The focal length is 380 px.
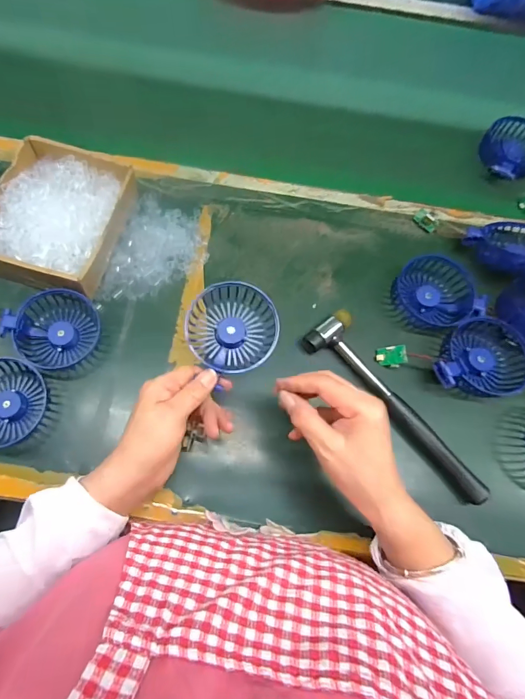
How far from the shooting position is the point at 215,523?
32.9 cm

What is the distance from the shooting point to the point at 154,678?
0.19 m

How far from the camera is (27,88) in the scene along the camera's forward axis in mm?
631

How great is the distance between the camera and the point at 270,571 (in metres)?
0.28

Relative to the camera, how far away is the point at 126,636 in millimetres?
208

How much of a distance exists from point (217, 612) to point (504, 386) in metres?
0.40

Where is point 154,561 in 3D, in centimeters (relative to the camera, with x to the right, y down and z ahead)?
(-7.9, 15.1, 26.4)

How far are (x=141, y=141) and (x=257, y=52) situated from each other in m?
0.27

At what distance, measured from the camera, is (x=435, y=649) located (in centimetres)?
26.4

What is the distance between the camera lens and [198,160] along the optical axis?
83.2cm

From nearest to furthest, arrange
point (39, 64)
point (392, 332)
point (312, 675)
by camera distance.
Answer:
point (312, 675) < point (392, 332) < point (39, 64)

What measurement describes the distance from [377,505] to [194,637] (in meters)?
0.16

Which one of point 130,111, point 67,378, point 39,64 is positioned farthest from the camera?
point 130,111

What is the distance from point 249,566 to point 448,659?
13.2 cm

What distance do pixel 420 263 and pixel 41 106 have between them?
2.317 feet

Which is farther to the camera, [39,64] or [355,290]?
[39,64]

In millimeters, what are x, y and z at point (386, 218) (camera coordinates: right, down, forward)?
(155, -171, 535)

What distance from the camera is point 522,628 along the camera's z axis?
1.078 feet

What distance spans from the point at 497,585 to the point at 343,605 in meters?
0.15

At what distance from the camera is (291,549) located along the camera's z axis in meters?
0.32

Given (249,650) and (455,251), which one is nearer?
(249,650)

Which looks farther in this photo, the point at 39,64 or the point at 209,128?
the point at 209,128

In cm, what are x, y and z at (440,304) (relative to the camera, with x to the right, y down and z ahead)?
(20.5, -5.3, 49.6)
